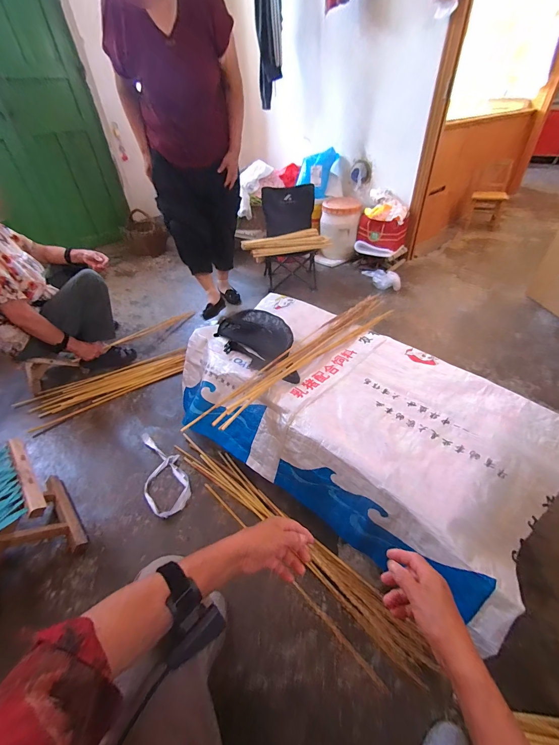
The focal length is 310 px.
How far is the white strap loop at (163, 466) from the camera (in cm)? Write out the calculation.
Edge pixels: (151, 438), (154, 514)
Actual size ≈ 25.5 cm
Size in the image = √((154 − 151)² + (514 − 438)²) = 76 px
Distance from the camera = focal length × actual size ÷ size in the image = 310 × 25.5 ÷ 76 = 104.0 cm
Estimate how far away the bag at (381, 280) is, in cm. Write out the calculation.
Edge pixels: (362, 274), (400, 277)
Actual size ≈ 21.6 cm
Size in the image = √((400 − 362)² + (277 − 274)²) = 38 px
Distance from the camera = focal length × actual size ÷ size in the image = 310 × 21.6 ÷ 38 = 176.2 cm
